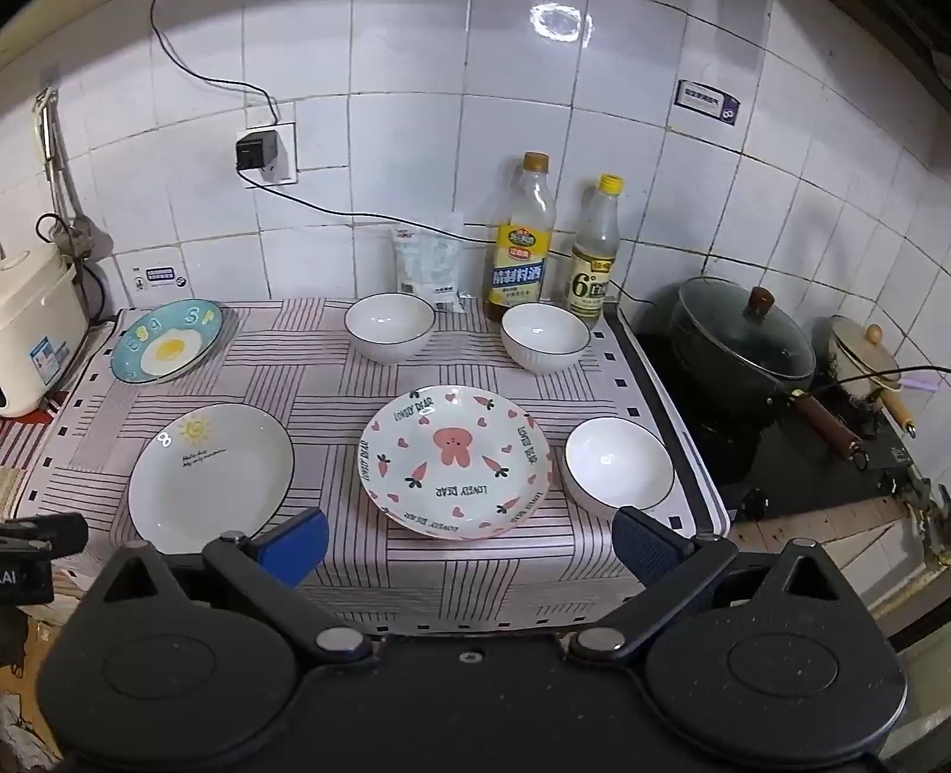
Before the grasp: does the pink rabbit plate fit within a 6 inches grip aperture? Answer yes or no. Answer: No.
